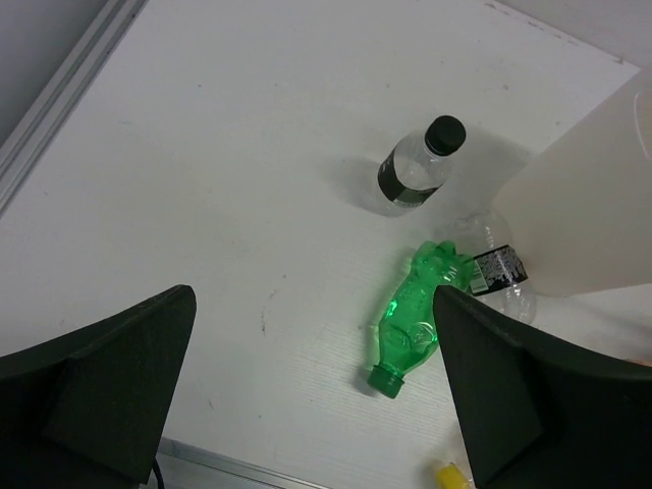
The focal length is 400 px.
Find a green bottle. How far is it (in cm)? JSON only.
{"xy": [405, 326], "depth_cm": 36.9}
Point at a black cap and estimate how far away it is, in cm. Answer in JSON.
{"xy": [446, 132], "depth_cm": 33.3}
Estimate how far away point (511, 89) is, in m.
0.550
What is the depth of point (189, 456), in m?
0.339
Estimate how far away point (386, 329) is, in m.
0.375
